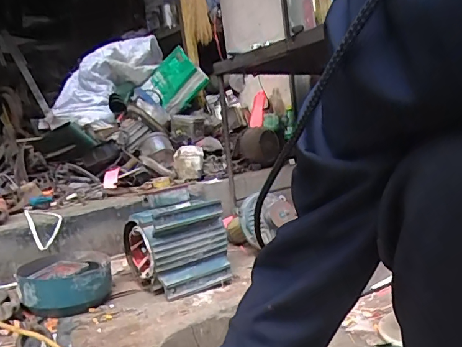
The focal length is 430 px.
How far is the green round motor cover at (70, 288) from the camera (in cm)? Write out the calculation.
Opposite edges: (19, 290), (112, 278)
True size ≈ 21.4 cm
Size in the image = √((112 - 19)² + (290 - 278)²) = 94 px
Depth = focal length · true size / size in the image = 430 · 21.4 / 94 = 97.9 cm
